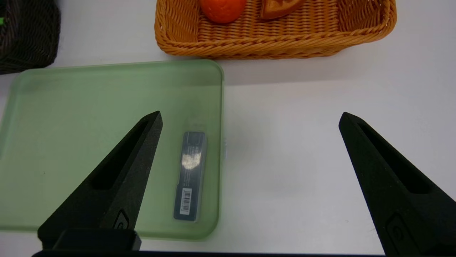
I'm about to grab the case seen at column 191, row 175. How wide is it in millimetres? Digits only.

32

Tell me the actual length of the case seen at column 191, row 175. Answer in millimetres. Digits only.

121

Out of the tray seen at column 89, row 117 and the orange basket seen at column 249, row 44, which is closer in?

orange basket

